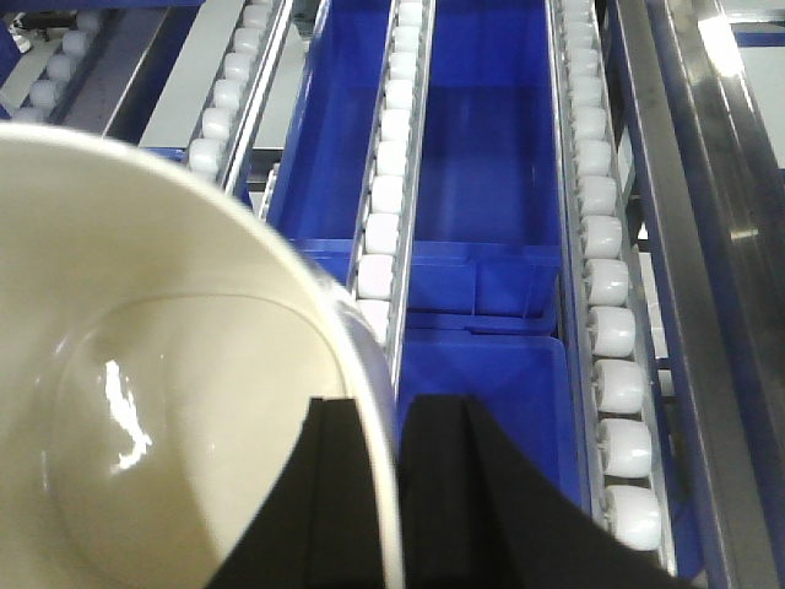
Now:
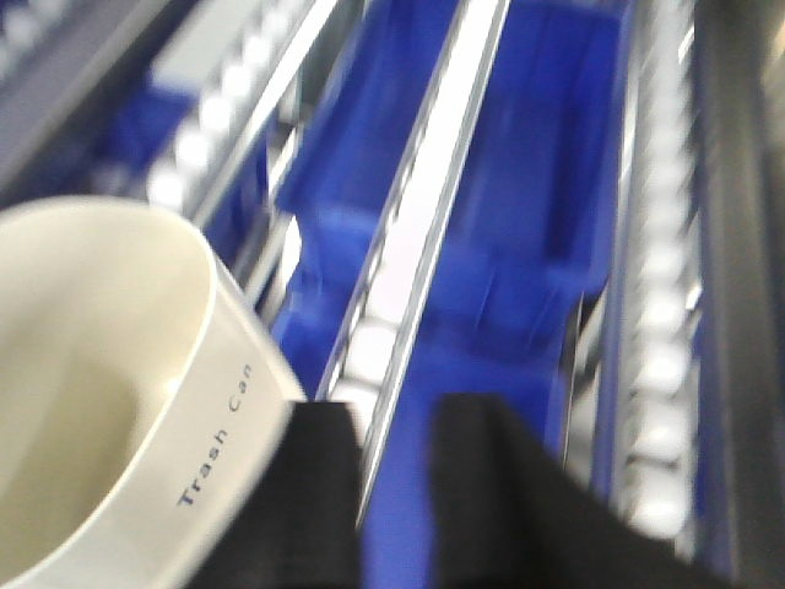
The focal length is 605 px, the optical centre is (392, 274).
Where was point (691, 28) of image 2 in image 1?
[597, 12]
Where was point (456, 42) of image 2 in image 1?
[389, 75]
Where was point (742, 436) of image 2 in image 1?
[699, 375]
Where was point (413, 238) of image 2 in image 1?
[384, 265]
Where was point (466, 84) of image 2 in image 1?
[404, 113]
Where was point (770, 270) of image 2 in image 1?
[700, 223]
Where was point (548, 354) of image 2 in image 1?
[547, 325]
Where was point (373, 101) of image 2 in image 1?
[336, 124]
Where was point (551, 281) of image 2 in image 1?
[529, 261]
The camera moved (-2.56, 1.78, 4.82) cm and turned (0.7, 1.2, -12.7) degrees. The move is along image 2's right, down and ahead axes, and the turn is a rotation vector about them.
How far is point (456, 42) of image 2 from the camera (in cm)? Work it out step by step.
Match in image 1: (389, 75)
Lens distortion: small
Without the rotation = (389, 75) rotated by (-0.7, -1.2, 12.7) degrees = (419, 86)
Disparity in y = 86 − 42 = 44 px
Pixels from centre = 86 − 274 = -188 px
Depth = (focal length × move down − pixels from centre × move ahead) ÷ disparity = (605 × 1.78 − (-188) × 4.82) ÷ 44 = (1076.9 − (-906.16)) ÷ 44 = 1983.06 ÷ 44 = 45.1 cm
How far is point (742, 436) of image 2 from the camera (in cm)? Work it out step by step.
Match in image 1: (699, 375)
Lens distortion: small
Without the rotation = (699, 375) rotated by (-0.7, -1.2, 12.7) degrees = (654, 445)
Disparity in x = 654 − 742 = -88 px
Pixels from centre = 654 − 392 = 262 px
Depth = (focal length × move right − pixels from centre × move ahead) ÷ disparity = (605 × (-2.56) − 262 × 4.82) ÷ (-88) = (-1548.8 − 1262.84) ÷ (-88) = -2811.64 ÷ (-88) = 32.0 cm
